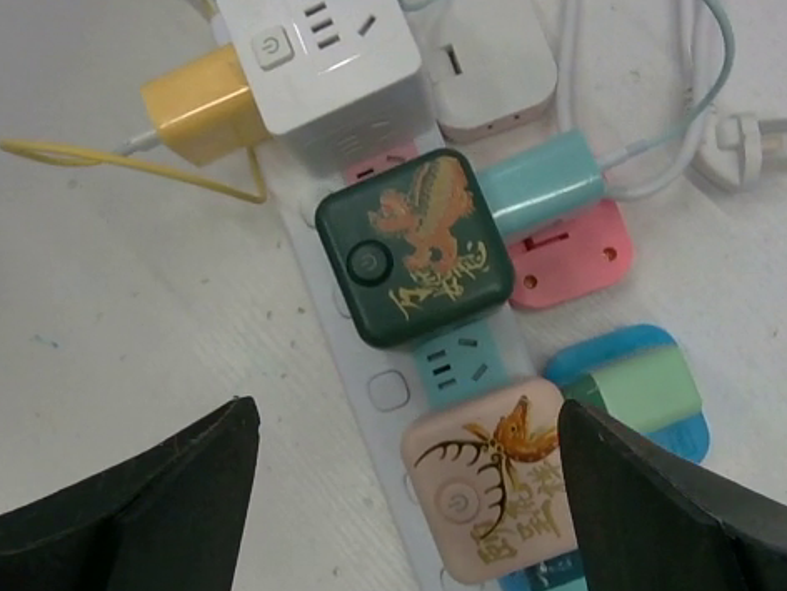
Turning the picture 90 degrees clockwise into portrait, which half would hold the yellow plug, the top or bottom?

Top

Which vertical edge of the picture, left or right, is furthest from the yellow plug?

Right

